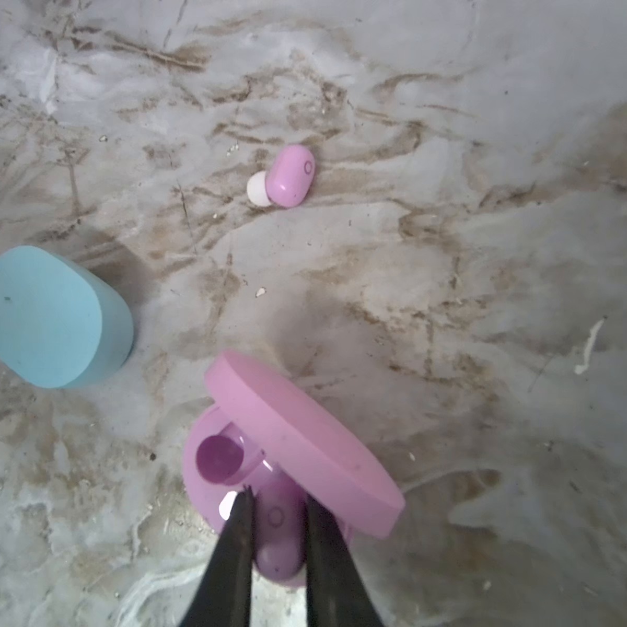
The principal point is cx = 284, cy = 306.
Input: With x right, y down, z forward as the camera axes, give the position of the pink earbud relative to the gripper's fingertips in cm.
Output: (0.1, -0.1, -1.2)
